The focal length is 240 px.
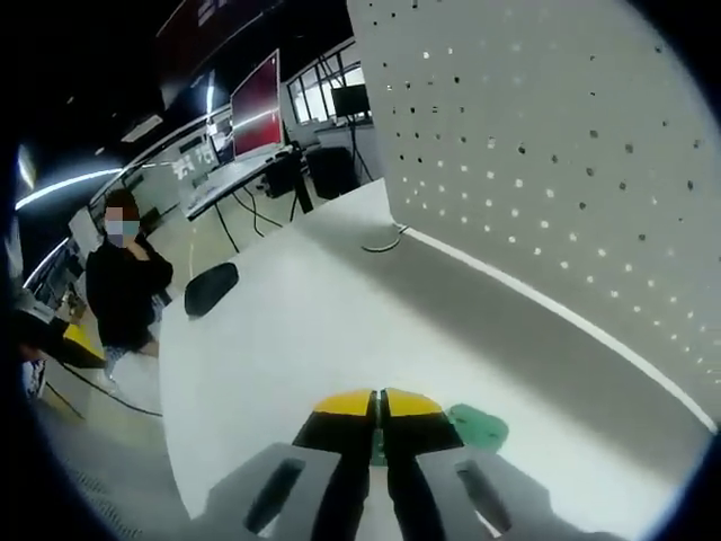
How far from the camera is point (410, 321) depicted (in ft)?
0.664

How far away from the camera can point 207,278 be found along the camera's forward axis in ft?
0.937

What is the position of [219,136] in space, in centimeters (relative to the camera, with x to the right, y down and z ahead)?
(-380.0, -342.0, 411.7)

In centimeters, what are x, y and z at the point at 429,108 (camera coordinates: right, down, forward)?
(4.7, -14.5, 16.4)

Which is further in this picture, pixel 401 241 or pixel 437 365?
pixel 401 241

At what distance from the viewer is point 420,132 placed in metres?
0.189

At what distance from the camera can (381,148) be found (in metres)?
0.244

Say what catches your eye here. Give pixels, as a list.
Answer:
- thin cable (381,249)
- person (124,293)

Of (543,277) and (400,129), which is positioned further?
(400,129)

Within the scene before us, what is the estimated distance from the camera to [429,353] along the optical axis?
0.176 m

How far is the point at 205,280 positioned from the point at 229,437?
0.759 ft

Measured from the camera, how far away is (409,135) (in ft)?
0.663

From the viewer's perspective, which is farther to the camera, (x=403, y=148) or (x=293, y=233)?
(x=293, y=233)

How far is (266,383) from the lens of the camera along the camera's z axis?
0.177 meters

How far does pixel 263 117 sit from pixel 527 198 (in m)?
0.562

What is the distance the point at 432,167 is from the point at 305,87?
244.37 inches

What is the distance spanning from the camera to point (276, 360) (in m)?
0.195

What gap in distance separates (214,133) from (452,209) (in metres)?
6.563
